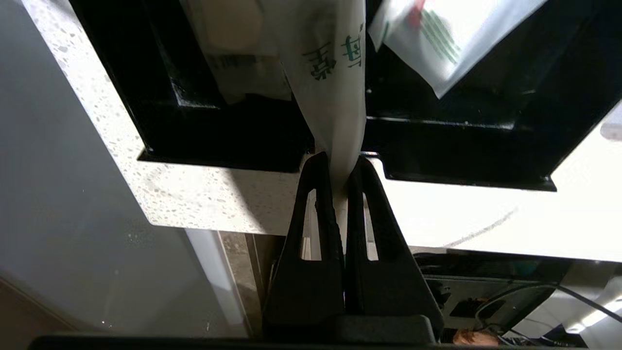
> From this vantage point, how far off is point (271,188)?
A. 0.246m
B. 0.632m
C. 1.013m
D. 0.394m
A
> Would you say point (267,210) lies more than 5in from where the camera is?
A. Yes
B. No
A
